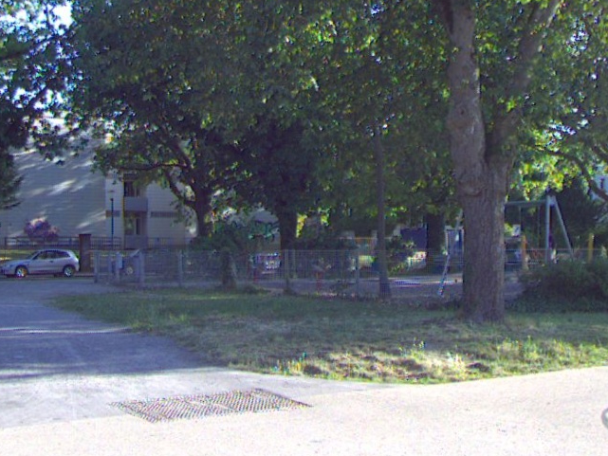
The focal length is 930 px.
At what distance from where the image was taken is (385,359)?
1074 centimetres

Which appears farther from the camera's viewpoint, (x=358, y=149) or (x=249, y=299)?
(x=358, y=149)

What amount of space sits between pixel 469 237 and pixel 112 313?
587cm

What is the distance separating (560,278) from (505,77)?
578 cm

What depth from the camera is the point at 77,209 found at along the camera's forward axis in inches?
2559

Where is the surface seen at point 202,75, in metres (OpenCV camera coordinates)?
(-1.47, -2.09, 13.28)

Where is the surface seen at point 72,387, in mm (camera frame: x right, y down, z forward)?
(-2200, 1454, 8646)

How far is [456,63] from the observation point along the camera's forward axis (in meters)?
13.3

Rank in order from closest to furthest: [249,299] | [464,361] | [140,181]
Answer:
[464,361] < [249,299] < [140,181]

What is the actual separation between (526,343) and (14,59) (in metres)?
22.8

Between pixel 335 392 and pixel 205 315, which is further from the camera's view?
pixel 205 315

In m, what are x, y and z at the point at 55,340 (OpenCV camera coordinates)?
(-3.19, 1.39, 11.69)

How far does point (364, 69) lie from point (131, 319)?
531cm

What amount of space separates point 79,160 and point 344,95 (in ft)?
169

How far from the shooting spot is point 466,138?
44.5ft

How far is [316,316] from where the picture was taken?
13.9 m

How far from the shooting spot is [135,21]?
1270 cm

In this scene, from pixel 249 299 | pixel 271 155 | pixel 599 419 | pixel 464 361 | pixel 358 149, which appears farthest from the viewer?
pixel 271 155

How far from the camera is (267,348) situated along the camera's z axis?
11.1 m

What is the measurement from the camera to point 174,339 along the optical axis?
11.6 m

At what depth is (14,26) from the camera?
28666 millimetres

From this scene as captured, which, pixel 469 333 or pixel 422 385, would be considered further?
pixel 469 333

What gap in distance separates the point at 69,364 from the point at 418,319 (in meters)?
5.05
